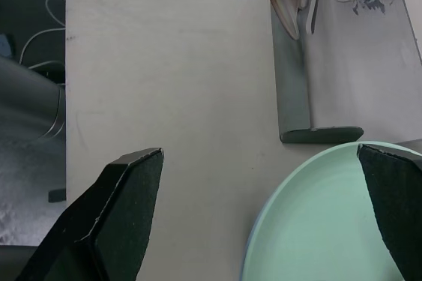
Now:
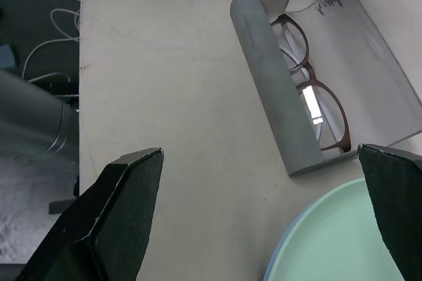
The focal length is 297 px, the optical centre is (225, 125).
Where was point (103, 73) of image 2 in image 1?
[90, 44]
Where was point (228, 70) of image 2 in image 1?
[217, 42]
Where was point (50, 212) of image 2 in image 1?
[50, 200]
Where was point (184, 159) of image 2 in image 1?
[171, 129]
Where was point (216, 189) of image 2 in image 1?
[204, 158]
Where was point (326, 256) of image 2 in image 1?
[313, 222]
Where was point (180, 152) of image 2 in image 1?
[167, 121]
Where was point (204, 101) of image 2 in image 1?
[192, 72]
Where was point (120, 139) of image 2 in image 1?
[107, 108]
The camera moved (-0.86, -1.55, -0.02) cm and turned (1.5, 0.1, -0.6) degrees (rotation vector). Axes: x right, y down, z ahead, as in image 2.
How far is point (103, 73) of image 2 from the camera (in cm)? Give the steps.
Match in image 1: (90, 44)
Lens distortion: small
With the camera's turn undone = (90, 44) rotated by (-1.5, -0.1, 0.6) degrees = (91, 51)
Disparity in y = 51 - 73 = -22 px
Pixels from centre = 51 - 125 = -74 px
Depth = (focal length × move down - pixels from centre × move ahead) / disparity = (297 × (-1.55) - (-74) × (-0.02)) / (-22) = (-460.35 - 1.48) / (-22) = -461.83 / (-22) = 21.0 cm
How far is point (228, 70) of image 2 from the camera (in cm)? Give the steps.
Match in image 1: (217, 42)
Lens distortion: small
With the camera's turn undone = (217, 42) rotated by (-1.5, -0.1, 0.6) degrees = (217, 50)
Disparity in y = 50 - 70 = -20 px
Pixels from centre = 50 - 125 = -75 px
Depth = (focal length × move down - pixels from centre × move ahead) / disparity = (297 × (-1.55) - (-75) × (-0.02)) / (-20) = (-460.35 - 1.5) / (-20) = -461.85 / (-20) = 23.1 cm
